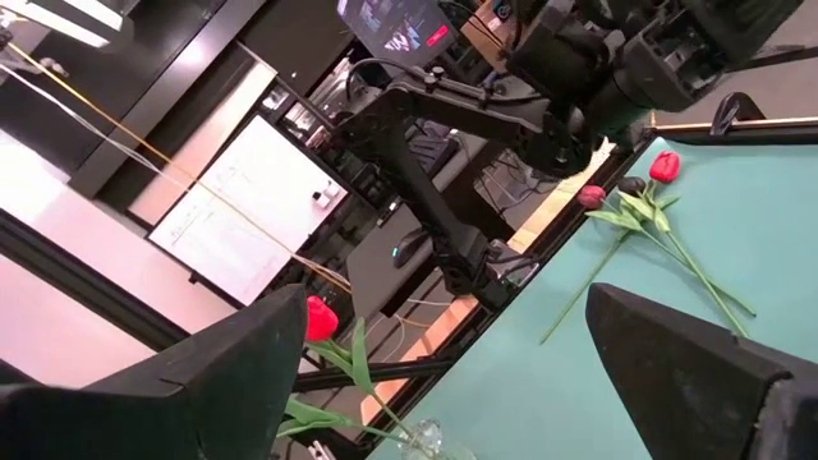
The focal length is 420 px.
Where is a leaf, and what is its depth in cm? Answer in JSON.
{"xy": [362, 378], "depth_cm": 42.3}
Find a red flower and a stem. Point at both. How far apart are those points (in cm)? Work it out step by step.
Red flower: pixel (666, 166), depth ≈ 59.4 cm
Stem: pixel (731, 317), depth ≈ 40.0 cm
Difference in the image plane ≈ 18.5 cm
Depth difference = 59.4 - 40.0 = 19.4 cm
Straight-line distance = √(difference in the image plane² + depth difference²) = √(18.5² + 19.4²) = 26.8 cm
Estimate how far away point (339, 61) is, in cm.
343.4
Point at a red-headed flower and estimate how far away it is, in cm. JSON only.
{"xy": [592, 196], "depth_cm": 66.1}
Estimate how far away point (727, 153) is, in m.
0.548
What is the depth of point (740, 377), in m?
0.063
